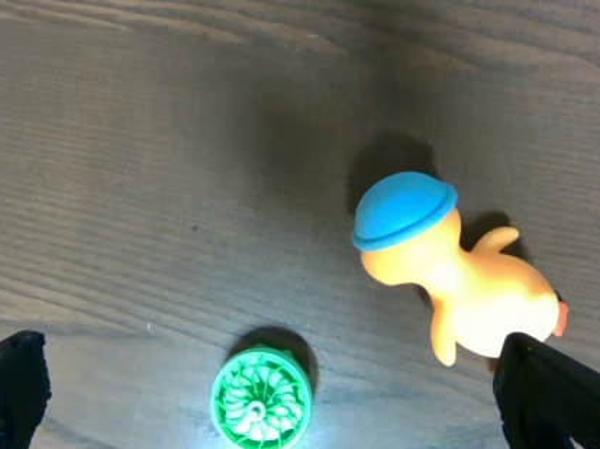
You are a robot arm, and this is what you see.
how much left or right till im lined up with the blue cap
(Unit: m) right 0.065 m
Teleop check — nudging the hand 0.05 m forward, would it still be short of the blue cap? yes
